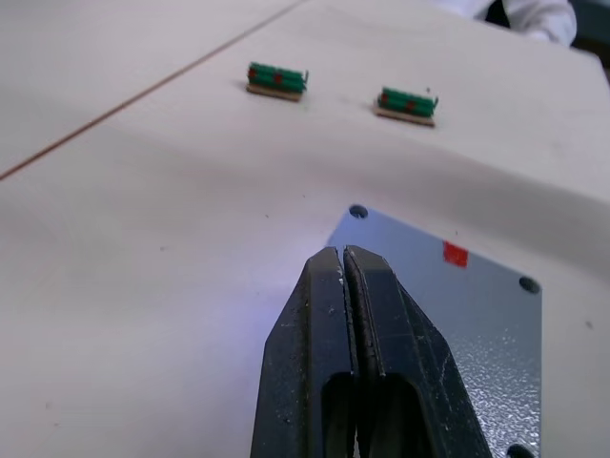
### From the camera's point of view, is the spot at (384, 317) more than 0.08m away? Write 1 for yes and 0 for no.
0

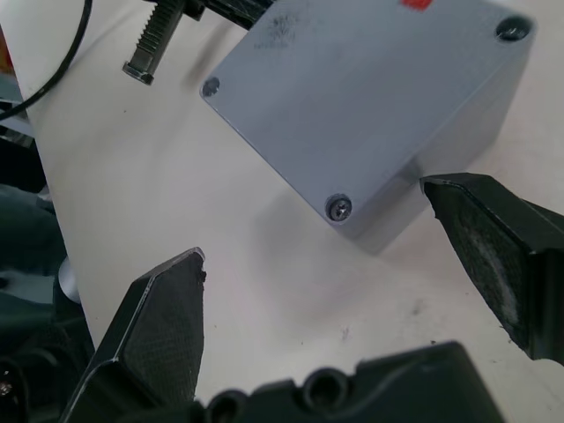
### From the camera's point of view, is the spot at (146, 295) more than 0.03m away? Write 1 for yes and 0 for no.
1

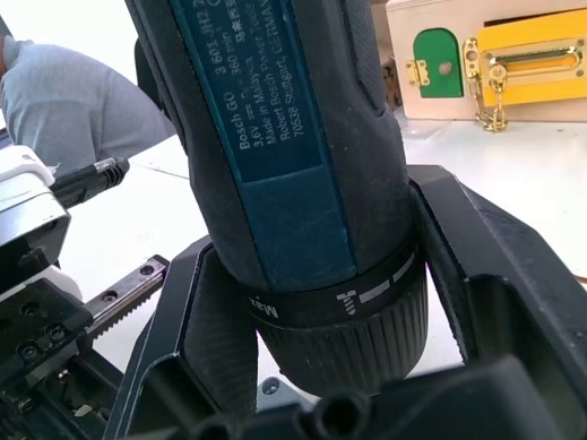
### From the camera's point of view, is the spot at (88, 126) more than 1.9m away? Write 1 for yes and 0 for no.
0

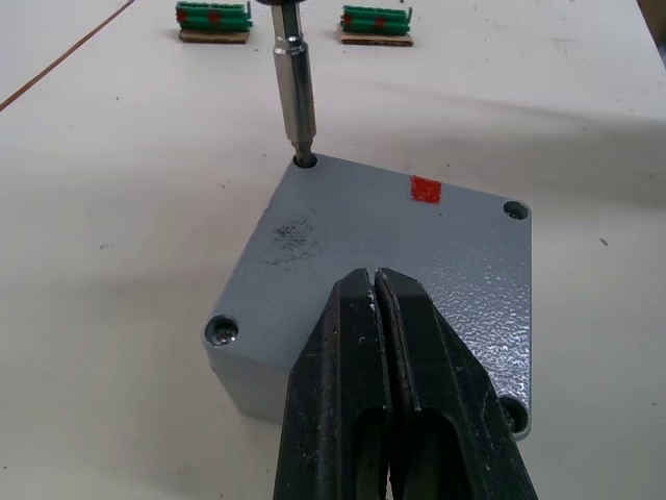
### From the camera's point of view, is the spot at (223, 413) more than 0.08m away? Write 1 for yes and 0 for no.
1

